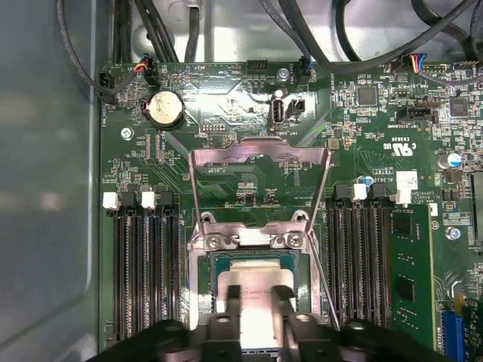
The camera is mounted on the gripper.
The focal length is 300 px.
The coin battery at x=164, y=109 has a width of 1 in.
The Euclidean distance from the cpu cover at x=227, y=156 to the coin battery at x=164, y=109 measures 2 in.
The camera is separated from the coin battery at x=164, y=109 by 7 in.
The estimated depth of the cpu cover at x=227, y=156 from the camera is 7 in.
